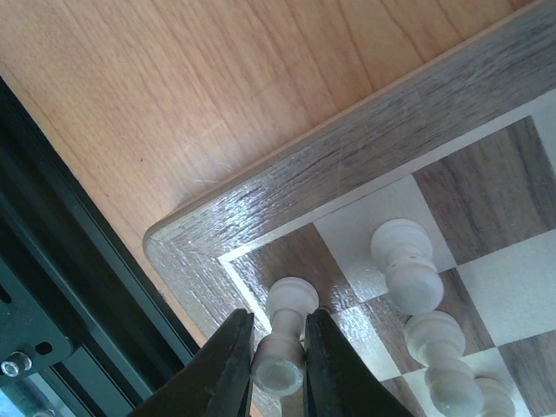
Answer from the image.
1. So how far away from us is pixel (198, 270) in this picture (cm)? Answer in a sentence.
That's 11.2 cm.
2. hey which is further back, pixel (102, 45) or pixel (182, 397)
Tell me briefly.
Looks like pixel (102, 45).
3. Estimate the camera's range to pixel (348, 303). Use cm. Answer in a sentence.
The depth is 10.6 cm.
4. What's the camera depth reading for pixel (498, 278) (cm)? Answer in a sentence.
I'd say 9.5 cm.
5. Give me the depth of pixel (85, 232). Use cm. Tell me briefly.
Maybe 17.3 cm.
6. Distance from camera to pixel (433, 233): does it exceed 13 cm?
No.
